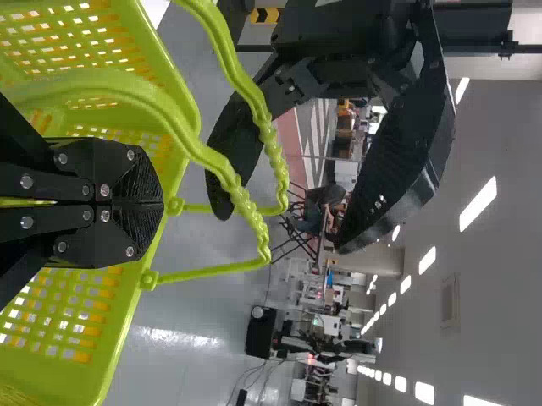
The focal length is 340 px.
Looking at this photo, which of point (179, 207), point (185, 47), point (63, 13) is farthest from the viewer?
point (185, 47)

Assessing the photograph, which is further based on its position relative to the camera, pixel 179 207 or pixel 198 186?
pixel 198 186

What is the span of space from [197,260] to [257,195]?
1555 millimetres

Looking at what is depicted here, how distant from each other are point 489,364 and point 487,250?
49.68 inches

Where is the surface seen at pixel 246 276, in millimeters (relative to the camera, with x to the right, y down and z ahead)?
(-327, 858, 3800)

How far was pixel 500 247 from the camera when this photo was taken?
11.939ft

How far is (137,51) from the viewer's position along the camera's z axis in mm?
334

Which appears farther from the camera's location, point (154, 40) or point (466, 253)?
point (466, 253)

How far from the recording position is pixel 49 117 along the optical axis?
412 millimetres

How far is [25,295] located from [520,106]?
458.8cm

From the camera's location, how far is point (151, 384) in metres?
2.087

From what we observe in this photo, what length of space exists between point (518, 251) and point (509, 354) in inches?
39.27

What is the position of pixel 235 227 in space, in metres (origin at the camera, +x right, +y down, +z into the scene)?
(-0.385, 0.268, 3.317)

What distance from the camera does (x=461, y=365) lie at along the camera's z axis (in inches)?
164.02

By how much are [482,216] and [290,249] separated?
2965 mm

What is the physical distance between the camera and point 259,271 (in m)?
4.353

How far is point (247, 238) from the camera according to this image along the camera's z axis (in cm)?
372.4

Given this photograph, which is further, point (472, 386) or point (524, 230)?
point (472, 386)

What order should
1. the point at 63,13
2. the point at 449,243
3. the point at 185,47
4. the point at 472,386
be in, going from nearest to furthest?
the point at 63,13 → the point at 185,47 → the point at 472,386 → the point at 449,243

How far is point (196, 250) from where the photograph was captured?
252.1cm

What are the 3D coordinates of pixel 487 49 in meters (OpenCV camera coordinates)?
(1.309, -0.938, 2.036)

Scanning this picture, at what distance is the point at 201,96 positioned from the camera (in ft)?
7.924

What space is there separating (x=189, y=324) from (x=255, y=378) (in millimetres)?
2698
